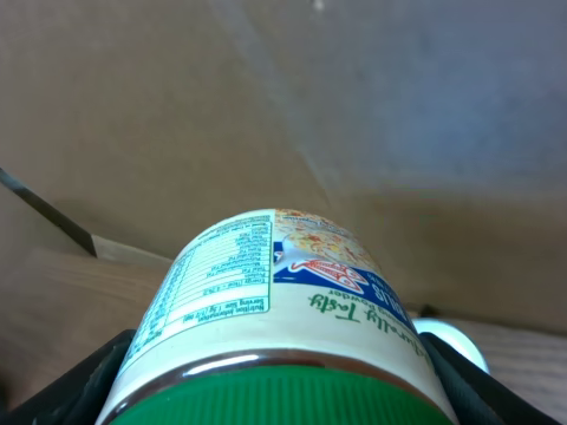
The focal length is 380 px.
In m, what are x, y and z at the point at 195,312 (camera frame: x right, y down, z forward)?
(-0.017, 0.019, 0.073)

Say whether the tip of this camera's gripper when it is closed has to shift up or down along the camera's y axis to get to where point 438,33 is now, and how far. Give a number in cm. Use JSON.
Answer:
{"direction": "up", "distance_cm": 9.3}

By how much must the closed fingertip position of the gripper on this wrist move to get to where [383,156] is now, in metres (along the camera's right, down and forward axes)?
(0.047, -0.061, 0.085)

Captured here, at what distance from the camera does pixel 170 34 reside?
0.179 metres

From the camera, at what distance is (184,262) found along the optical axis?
0.096m

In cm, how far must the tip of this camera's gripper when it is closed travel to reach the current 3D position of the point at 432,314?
21.8

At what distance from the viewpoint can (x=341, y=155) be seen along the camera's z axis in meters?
0.192

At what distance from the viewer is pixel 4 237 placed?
2.617 ft

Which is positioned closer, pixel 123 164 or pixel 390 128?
pixel 390 128

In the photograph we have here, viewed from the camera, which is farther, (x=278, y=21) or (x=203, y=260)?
(x=278, y=21)

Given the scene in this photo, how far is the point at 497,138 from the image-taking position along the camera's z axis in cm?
14.6

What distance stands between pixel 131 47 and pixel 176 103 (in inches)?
1.43

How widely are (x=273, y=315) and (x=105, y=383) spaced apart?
0.034m

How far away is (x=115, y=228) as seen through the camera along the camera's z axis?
21.31 inches

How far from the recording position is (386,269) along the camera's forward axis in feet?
0.860

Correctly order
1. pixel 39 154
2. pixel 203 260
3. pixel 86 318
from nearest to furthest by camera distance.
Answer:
pixel 203 260 → pixel 39 154 → pixel 86 318

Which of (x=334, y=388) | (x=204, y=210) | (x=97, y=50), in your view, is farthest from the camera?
(x=204, y=210)

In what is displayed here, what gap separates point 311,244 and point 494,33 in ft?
0.295

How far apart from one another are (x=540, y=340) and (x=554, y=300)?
0.036m

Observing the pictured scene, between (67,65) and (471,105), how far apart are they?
0.782ft

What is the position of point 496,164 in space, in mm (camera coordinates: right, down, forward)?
(87, -20, 155)

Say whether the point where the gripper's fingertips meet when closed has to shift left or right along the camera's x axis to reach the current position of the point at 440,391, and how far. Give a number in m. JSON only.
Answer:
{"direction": "right", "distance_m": 0.029}

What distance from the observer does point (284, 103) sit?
181 mm

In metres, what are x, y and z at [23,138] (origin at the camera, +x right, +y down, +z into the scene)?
(-0.281, -0.080, 0.409)

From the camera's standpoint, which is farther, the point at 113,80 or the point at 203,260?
the point at 113,80

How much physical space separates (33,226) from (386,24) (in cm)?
92.9

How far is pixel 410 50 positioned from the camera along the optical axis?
13.3 cm
